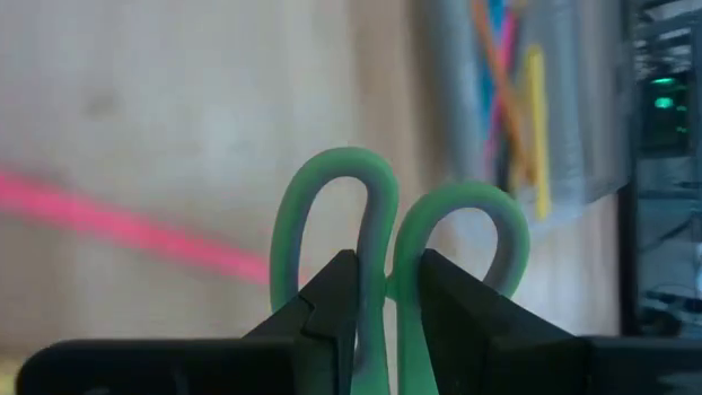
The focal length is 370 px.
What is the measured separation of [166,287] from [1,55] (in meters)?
0.097

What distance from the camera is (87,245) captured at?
0.436 feet

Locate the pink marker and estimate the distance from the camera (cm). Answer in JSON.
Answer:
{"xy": [123, 225], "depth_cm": 14.0}

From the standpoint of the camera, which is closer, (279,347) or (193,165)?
(279,347)

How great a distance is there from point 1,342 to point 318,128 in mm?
150

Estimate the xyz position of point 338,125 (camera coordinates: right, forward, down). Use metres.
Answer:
(-0.007, 0.200, -0.039)

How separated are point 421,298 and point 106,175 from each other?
0.405 ft

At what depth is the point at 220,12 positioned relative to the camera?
0.162 meters

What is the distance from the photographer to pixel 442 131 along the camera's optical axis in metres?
0.244

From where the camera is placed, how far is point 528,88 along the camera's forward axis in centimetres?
29.2

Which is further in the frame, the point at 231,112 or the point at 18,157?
the point at 231,112

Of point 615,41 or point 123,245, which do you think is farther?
point 615,41

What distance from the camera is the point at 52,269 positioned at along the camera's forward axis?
0.416 ft

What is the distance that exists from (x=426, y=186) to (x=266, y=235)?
11.6 cm

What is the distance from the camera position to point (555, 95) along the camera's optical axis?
0.296m

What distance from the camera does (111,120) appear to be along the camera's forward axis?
0.137 metres

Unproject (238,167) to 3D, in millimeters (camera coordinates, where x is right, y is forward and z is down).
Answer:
(-52, 167, -14)

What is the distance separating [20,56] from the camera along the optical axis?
12.2 cm
